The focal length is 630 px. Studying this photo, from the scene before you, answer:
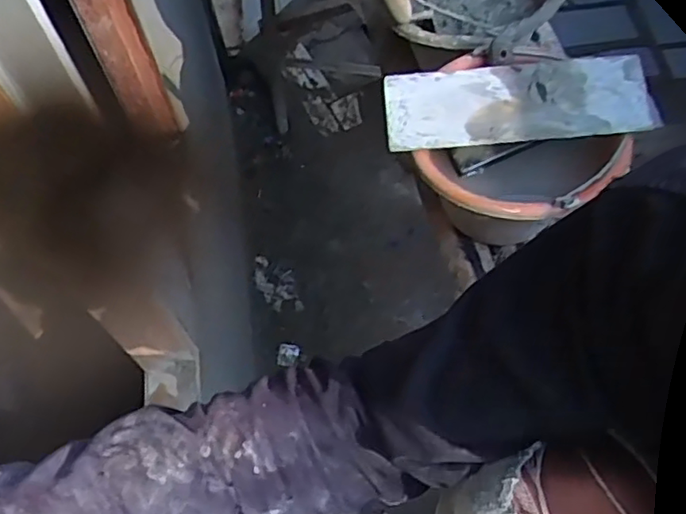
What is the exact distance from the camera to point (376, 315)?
252.7 centimetres

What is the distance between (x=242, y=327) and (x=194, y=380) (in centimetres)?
120.3

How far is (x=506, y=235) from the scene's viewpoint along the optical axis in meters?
0.858

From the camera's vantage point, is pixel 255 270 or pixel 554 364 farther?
pixel 255 270

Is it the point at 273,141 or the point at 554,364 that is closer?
the point at 554,364

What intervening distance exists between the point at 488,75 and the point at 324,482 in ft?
1.807

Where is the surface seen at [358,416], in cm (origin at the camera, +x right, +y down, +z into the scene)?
(0.9, 8.9, 35.4)

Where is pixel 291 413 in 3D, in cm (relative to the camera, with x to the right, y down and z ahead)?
(-2.8, 8.5, 34.3)

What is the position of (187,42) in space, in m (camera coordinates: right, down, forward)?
(-0.676, -0.936, 2.756)

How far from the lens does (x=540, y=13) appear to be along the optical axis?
0.814 metres

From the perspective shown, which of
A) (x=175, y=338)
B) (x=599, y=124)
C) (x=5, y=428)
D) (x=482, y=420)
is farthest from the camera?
(x=5, y=428)

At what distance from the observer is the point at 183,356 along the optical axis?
1.297 meters

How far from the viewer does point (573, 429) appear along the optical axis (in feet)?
1.027

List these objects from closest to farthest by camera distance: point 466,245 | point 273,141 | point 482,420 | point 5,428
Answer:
point 482,420 < point 466,245 < point 5,428 < point 273,141

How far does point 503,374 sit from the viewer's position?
12.42 inches

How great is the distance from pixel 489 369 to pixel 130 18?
1233 mm

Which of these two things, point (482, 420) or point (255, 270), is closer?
point (482, 420)

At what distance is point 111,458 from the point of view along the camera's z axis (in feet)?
0.982

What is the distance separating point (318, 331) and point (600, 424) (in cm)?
229.4

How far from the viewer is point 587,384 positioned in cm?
30.8

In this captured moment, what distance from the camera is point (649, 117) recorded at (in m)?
0.709

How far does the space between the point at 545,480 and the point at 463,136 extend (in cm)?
48.3

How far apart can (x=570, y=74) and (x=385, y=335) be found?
1.945 metres
